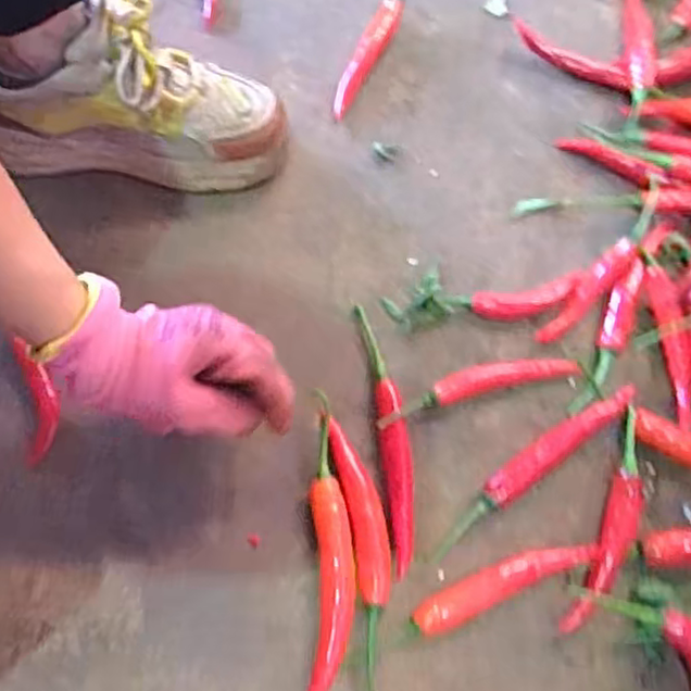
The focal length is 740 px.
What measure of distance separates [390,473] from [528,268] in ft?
0.622

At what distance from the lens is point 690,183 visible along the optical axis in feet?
1.840

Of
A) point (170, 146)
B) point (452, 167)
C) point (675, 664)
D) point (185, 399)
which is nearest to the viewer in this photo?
point (185, 399)

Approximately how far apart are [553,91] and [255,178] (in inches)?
10.45

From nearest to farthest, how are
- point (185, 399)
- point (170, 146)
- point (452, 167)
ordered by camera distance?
point (185, 399) < point (170, 146) < point (452, 167)

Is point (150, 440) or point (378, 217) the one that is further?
point (378, 217)

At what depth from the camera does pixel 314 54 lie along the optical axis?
620mm

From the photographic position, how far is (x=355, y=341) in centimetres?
52.2

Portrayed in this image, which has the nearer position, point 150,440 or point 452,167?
point 150,440

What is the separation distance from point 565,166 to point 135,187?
33.7cm

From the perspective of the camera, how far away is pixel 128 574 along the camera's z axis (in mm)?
458

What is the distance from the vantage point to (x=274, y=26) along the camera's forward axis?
63.4 cm

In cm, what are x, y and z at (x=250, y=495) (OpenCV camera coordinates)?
(-6.1, 9.6, 47.2)

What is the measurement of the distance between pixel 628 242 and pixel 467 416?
18.0 centimetres

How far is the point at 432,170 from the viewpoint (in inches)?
23.11

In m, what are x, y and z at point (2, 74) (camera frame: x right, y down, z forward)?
(-0.231, -0.183, 0.497)

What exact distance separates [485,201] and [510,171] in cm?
3.6

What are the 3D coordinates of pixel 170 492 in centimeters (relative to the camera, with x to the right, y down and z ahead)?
(-11.2, 9.4, 47.3)

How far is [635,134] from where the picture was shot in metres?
0.595

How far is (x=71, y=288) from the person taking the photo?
38.2cm

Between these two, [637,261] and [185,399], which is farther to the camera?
[637,261]

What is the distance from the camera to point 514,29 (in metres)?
0.642

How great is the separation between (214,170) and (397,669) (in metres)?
0.364
